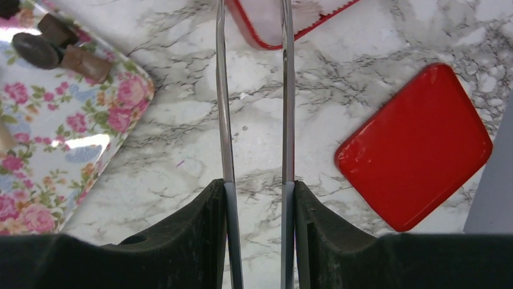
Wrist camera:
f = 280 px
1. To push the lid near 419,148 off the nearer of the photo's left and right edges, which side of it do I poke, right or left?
left
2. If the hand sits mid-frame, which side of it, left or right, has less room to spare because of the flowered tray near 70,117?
left
